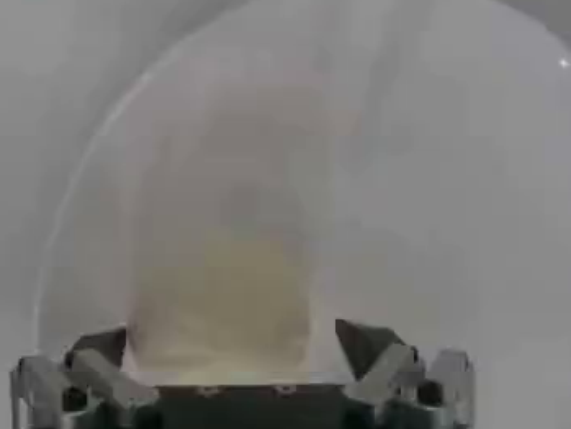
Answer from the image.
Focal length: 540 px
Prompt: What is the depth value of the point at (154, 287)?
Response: I'd say 22.8cm.

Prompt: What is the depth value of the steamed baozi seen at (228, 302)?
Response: I'd say 24.1cm.

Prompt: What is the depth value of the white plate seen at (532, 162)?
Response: I'd say 28.1cm.

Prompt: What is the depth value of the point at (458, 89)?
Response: I'd say 26.4cm.

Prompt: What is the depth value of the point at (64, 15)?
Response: I'd say 21.7cm.

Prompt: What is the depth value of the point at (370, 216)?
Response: I'd say 26.2cm.

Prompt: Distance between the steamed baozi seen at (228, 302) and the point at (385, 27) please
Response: 14.1cm or so.

